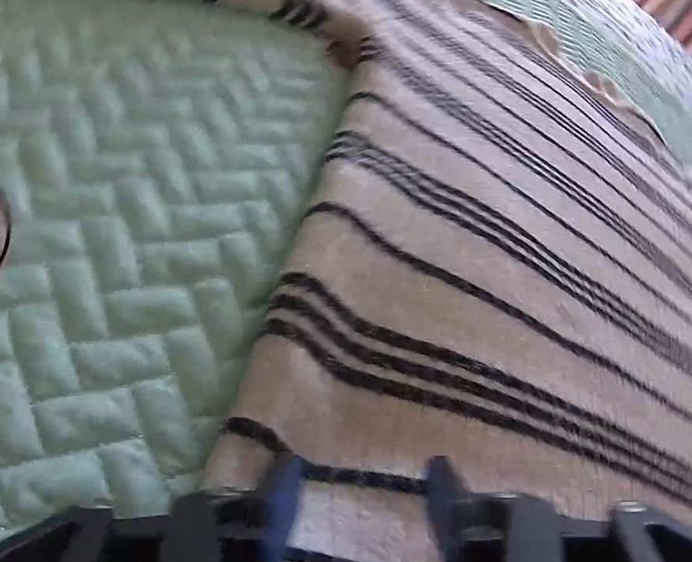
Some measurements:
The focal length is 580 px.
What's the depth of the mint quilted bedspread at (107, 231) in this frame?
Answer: approximately 18.7 cm
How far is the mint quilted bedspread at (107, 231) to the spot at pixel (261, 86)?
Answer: approximately 12.2 cm
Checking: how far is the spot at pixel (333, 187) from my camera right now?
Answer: approximately 22.4 cm
